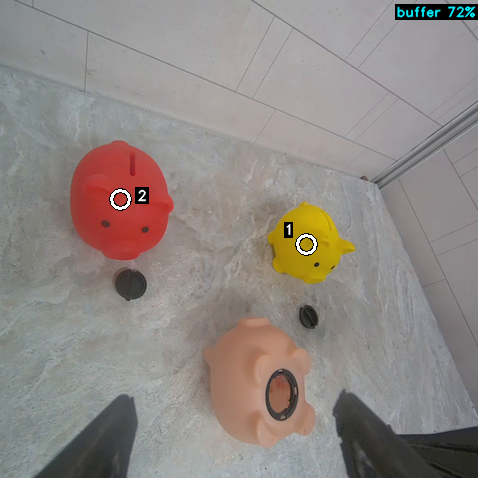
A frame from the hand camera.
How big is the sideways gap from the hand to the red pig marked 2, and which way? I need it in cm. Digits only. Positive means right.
-11.4

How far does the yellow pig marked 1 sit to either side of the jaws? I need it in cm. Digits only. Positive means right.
+10.1

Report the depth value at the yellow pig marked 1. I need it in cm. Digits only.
39.2

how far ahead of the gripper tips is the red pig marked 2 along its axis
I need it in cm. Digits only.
18.9

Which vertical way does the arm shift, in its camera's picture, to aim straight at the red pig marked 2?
up

